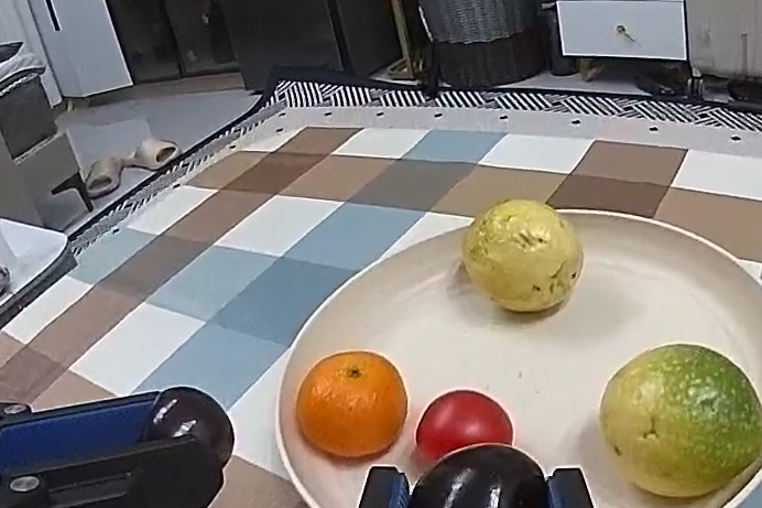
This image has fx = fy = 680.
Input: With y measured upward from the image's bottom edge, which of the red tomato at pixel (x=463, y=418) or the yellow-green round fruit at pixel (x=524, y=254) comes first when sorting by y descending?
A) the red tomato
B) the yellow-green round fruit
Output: B
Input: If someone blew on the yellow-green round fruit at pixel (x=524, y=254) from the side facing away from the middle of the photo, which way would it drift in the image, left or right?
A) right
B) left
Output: B
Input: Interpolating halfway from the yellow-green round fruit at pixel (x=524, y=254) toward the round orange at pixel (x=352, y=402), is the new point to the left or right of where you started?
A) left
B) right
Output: A
